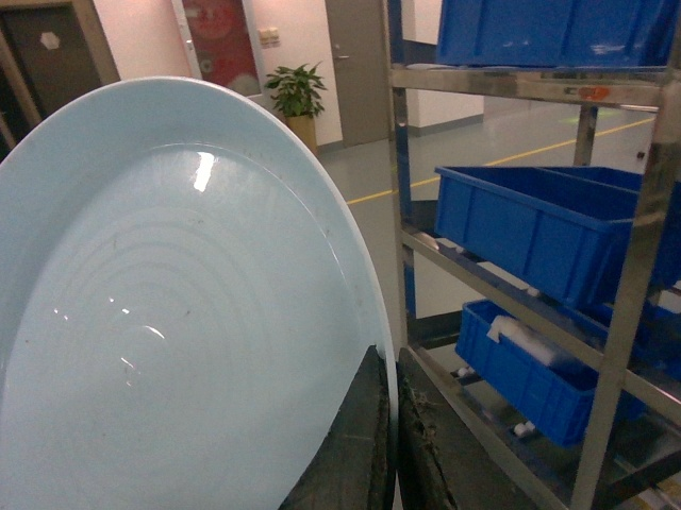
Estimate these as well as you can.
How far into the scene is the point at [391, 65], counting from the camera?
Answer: Maybe 97.9 cm.
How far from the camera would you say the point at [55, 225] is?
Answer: Approximately 15.4 cm.
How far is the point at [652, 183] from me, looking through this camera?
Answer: It's 53.9 cm away.
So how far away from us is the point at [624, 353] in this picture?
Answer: Its depth is about 64.4 cm.
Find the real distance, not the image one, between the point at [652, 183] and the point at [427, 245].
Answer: The distance is about 58.5 cm.
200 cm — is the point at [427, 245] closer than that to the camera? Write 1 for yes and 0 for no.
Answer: 1
